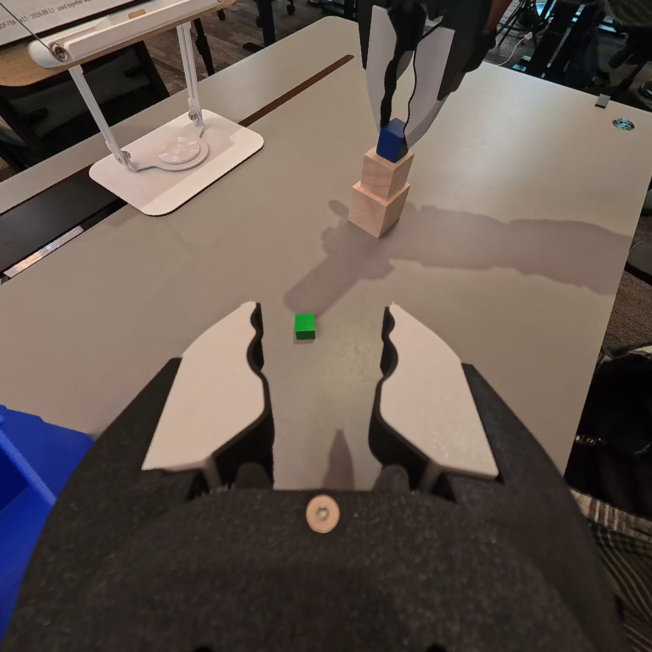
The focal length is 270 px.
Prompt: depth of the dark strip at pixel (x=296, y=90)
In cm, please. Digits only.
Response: 51.9

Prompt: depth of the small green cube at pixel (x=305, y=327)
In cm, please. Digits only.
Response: 27.5

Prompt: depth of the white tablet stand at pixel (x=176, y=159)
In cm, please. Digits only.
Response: 40.2

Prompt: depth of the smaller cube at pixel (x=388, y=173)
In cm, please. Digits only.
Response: 28.6

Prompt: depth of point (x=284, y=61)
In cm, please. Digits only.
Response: 56.8

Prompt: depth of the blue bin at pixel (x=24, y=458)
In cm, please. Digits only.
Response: 14.6

